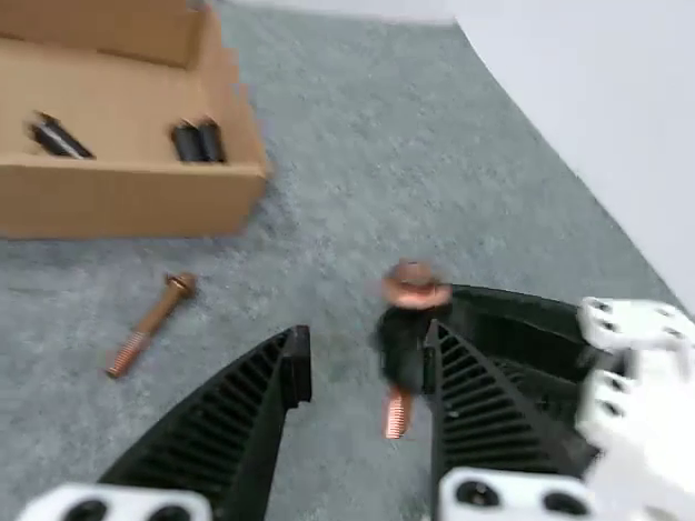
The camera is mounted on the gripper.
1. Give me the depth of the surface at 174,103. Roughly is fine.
Approximately 42 cm
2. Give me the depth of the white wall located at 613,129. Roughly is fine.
Approximately 58 cm
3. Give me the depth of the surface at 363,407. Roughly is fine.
Approximately 33 cm
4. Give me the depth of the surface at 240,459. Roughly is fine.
Approximately 9 cm
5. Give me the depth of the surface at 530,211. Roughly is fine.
Approximately 55 cm
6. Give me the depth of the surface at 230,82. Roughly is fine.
Approximately 39 cm
